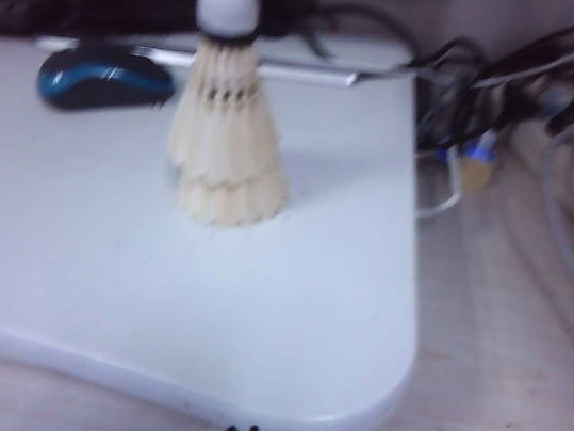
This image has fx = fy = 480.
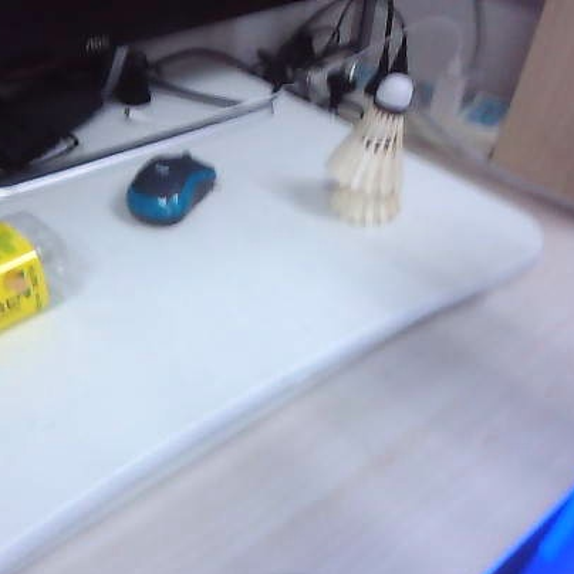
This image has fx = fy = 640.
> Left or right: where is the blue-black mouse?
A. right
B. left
B
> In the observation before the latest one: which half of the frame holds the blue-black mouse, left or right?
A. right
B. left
B
